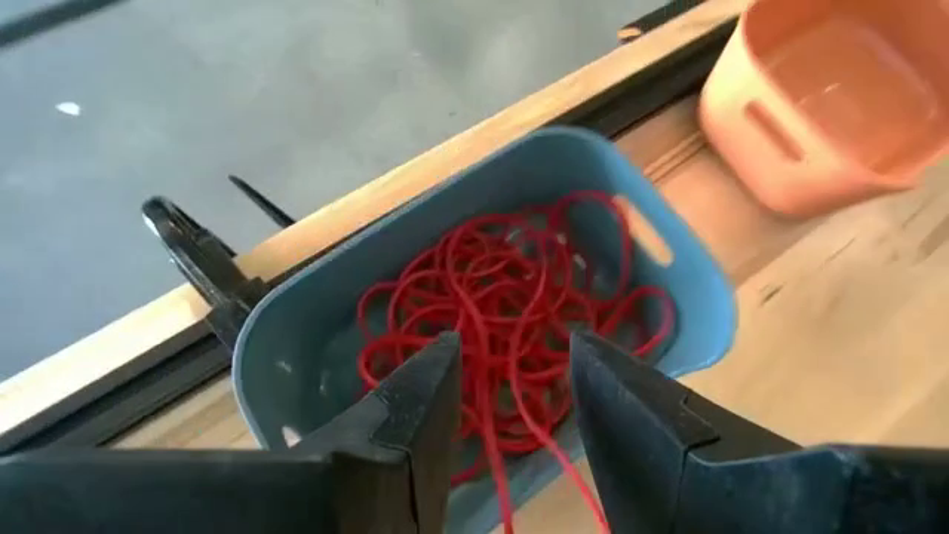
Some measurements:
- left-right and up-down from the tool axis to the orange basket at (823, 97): Right: 18.0cm and up: 5.6cm
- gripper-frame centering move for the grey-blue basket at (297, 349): Left: 7.6cm and down: 3.1cm
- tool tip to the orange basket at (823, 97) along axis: 18.4cm
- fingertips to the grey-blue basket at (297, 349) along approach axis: 5.7cm
